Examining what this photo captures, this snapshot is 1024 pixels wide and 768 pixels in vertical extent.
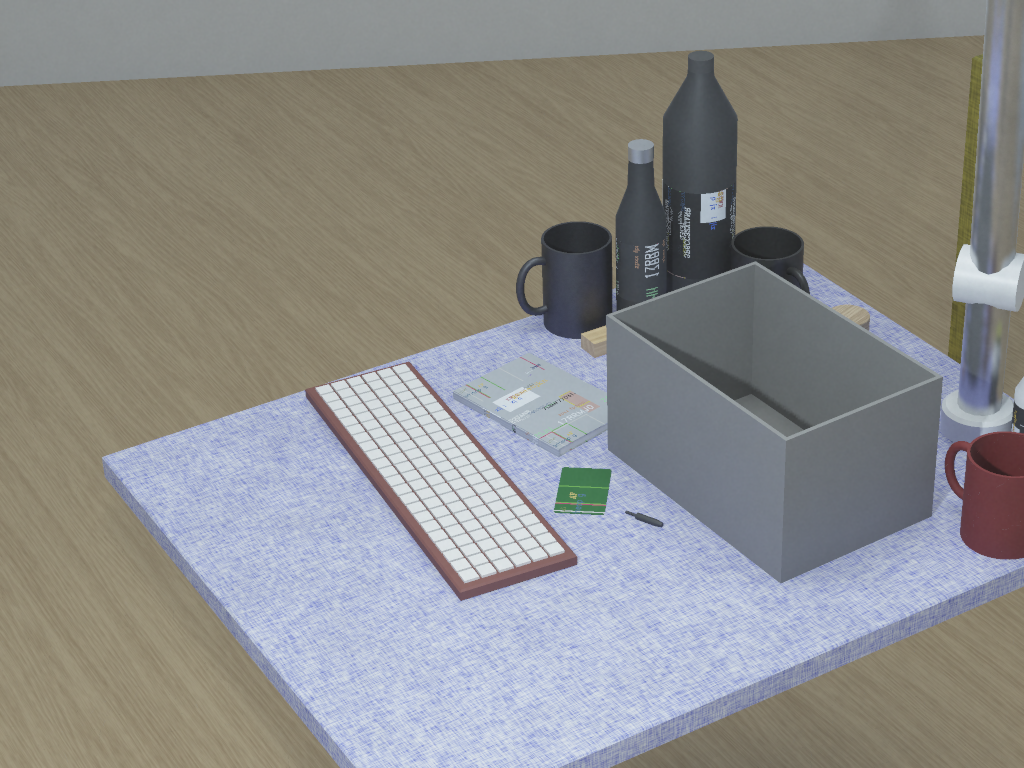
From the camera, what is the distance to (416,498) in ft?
7.614

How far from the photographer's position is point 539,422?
245.1 cm

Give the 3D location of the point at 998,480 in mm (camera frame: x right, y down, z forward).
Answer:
(480, 95, 2178)

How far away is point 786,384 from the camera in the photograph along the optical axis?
2435 mm

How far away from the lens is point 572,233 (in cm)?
264.1

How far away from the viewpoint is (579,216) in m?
4.796

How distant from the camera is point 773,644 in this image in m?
2.120

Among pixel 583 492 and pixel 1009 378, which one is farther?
pixel 1009 378

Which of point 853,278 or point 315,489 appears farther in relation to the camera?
point 853,278

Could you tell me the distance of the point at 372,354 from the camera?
4.324m

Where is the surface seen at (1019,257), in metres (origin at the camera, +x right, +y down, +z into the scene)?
(0.528, -0.132, 2.298)

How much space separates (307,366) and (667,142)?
5.967 feet

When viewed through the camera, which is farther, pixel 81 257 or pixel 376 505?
pixel 81 257

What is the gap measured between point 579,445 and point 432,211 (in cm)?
246.6

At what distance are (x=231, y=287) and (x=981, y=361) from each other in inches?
97.58

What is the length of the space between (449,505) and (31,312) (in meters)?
2.405

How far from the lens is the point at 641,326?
2359 millimetres
